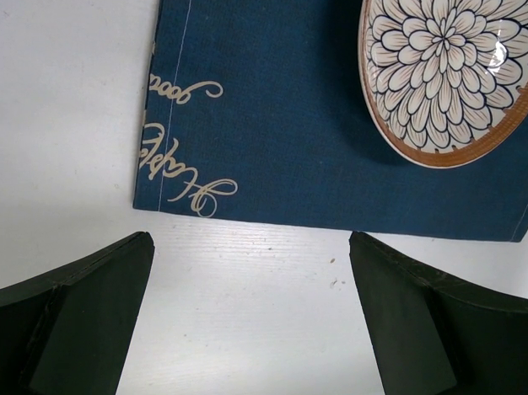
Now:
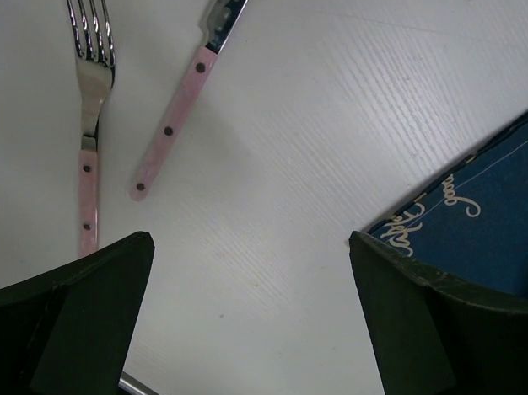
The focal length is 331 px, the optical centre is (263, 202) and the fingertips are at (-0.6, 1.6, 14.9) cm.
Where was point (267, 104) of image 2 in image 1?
out of view
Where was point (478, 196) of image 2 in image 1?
[205, 74]
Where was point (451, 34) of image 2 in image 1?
out of view
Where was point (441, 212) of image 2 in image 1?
[184, 113]
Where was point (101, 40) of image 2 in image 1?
out of view
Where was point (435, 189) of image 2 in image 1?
[149, 100]
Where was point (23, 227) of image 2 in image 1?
out of view
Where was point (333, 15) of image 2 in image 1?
out of view
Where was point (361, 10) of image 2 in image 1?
out of view
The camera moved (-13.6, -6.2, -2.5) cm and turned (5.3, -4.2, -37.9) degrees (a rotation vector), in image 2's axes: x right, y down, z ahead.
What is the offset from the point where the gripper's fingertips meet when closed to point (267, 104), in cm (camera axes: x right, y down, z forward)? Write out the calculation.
Match in image 1: out of view, so can't triangulate
Depth by eye ≈ 22.1 cm
Right of the camera = (x - centre x) * depth / focal length = (267 - 263) * 22.1 / 331 = 0.3 cm
Down from the camera = (y - centre y) * depth / focal length = (104 - 202) * 22.1 / 331 = -6.5 cm
From the fingertips = (right, down, depth) - fingertips = (0.3, -6.5, 22.1) - (-0.6, 1.6, 14.9) = (0.9, -8.1, 7.2) cm
Between the fingers? no
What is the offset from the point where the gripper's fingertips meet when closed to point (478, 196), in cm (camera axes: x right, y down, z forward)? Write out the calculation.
Match in image 1: (205, 74)
Lens distortion: small
Corrected for the turn = (205, 74) rotated by (-5.3, 4.2, 37.9) degrees = (307, 106)
Parallax in x = 307 - 478 = -171 px
Pixels from centre = 307 - 263 = 44 px
Depth = (focal length * move right - pixels from centre * move ahead) / parallax = (331 * (-13.6) - 44 * (-2.5)) / (-171) = (-4501.6 - (-110)) / (-171) = -4391.6 / (-171) = 25.7 cm
Right of the camera ≈ 17.0 cm
Down from the camera ≈ -0.5 cm
From the fingertips = (right, down, depth) - fingertips = (17.0, -0.5, 25.7) - (-0.6, 1.6, 14.9) = (17.6, -2.1, 10.8) cm
Between the fingers? no
